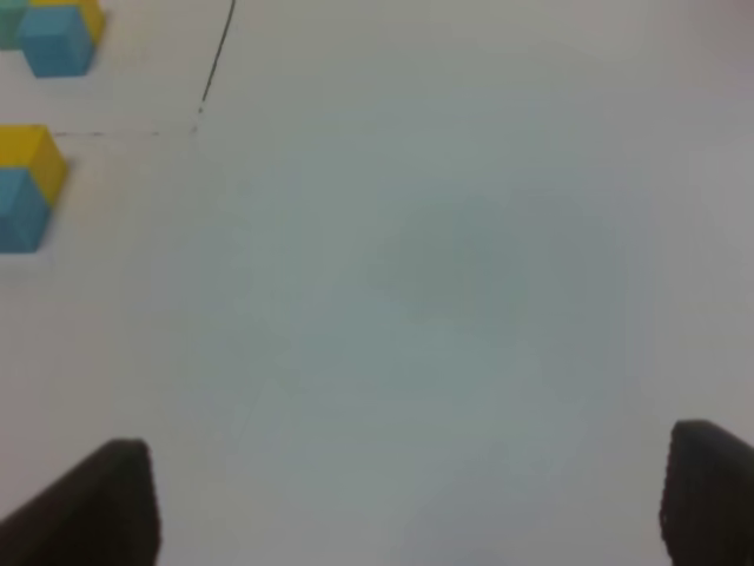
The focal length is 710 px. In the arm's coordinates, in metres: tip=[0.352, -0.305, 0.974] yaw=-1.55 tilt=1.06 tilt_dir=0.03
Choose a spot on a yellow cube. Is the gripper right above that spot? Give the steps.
Yellow cube: pixel (31, 151)
Where the gripper would land: below the image
Offset right in the image ≈ -0.195 m
Offset up in the image ≈ 0.254 m
Image right, in the arm's axes = (cos(yaw), sin(yaw)) = (cos(-1.55), sin(-1.55)) = (0.021, -1.000)
Image up, in the arm's axes = (-sin(yaw), cos(yaw)) = (1.000, 0.021)
Move = offset right × image right + offset up × image up = -0.195 × (0.021, -1.000) + 0.254 × (1.000, 0.021) = (0.250, 0.200) m
New position = tip + move = (0.352, -0.305) + (0.250, 0.200) = (0.602, -0.105) m
Length of the move = √(0.250² + 0.200²) = 0.320 m
Lined up (within 0.02 m)? 0.320 ≥ 0.02, so no
